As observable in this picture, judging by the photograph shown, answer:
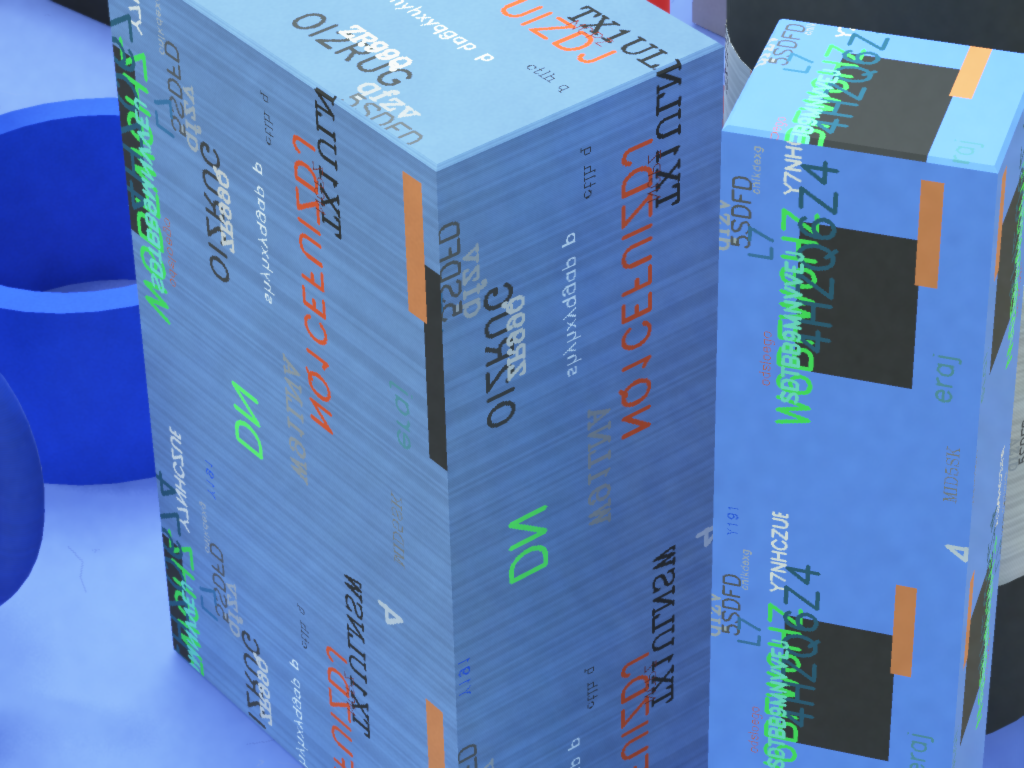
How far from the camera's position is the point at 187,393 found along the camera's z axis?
2.200ft

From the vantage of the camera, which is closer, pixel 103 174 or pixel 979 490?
pixel 979 490

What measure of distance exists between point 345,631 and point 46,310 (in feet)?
0.436

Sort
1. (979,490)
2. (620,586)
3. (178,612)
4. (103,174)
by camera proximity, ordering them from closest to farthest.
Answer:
(979,490)
(620,586)
(178,612)
(103,174)

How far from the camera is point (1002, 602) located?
680mm

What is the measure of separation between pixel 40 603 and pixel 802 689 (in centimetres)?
21.0

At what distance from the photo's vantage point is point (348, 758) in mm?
676

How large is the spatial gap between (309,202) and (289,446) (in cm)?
6.3

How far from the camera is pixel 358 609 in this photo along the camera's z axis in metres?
0.646

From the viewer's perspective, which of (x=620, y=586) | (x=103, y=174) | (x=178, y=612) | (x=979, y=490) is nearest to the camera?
(x=979, y=490)

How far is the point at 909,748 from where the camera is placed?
598mm

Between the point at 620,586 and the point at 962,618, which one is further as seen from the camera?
the point at 620,586

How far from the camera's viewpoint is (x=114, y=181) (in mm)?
825

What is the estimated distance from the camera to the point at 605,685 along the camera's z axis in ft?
2.152

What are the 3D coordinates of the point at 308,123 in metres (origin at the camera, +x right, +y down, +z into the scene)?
(-0.036, -0.045, 0.589)

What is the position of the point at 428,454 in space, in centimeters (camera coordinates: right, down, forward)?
(-1.5, 1.3, 60.0)

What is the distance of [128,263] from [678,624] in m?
0.232

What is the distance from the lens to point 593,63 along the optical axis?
586 millimetres

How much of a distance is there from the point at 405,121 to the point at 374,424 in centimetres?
6.6

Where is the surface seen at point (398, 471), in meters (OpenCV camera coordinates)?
(-0.021, 0.016, 0.612)

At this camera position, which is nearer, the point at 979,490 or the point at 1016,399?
the point at 979,490

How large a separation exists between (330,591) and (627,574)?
58 mm

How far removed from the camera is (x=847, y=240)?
21.29 inches
